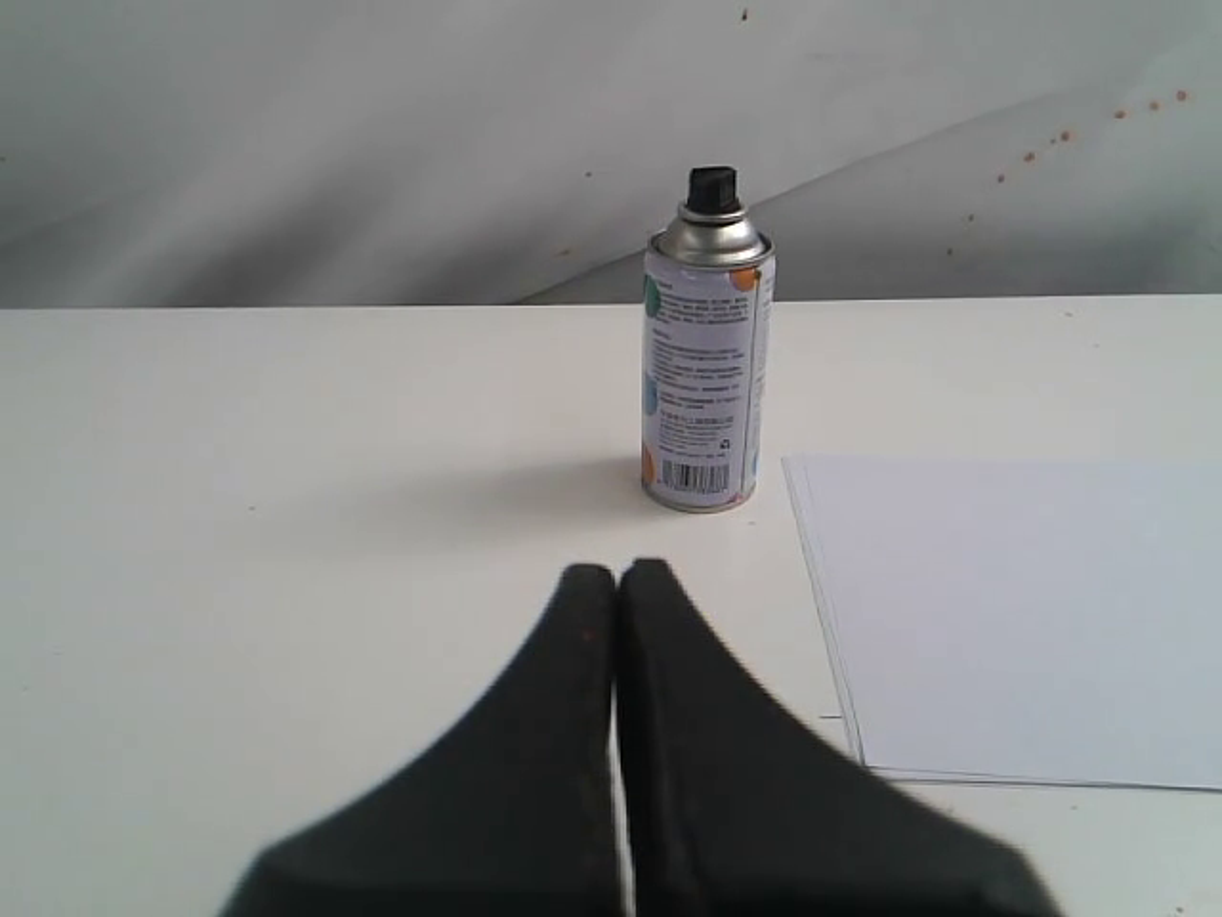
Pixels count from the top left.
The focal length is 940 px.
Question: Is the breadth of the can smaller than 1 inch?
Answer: No

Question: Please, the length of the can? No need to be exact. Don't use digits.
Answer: Seven inches

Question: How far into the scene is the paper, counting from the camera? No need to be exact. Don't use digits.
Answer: Sixteen inches

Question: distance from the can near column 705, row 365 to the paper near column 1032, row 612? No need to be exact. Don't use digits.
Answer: Seven inches

